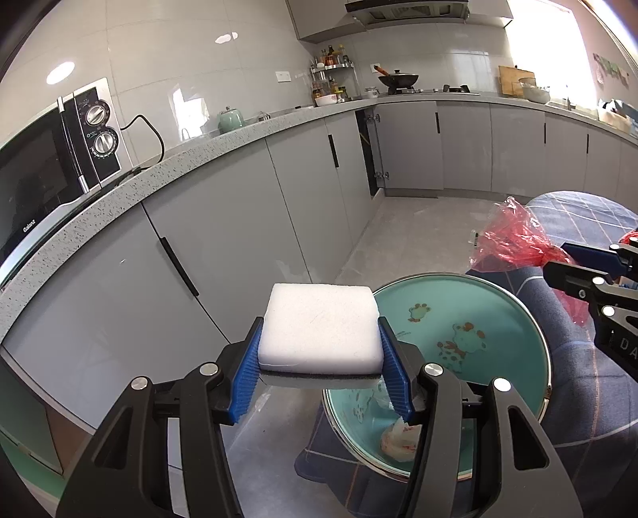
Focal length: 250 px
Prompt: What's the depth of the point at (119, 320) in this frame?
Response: About 12.7 inches.

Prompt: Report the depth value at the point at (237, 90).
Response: About 43.6 inches.

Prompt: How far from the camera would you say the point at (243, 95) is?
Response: About 45.4 inches.

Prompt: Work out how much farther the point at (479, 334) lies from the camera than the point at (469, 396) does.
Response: About 7.7 inches.

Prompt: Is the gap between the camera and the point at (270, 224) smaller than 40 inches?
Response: Yes.

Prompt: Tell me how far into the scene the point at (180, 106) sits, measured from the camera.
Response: About 33.3 inches.

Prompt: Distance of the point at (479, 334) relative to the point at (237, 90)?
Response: About 60.3 inches.

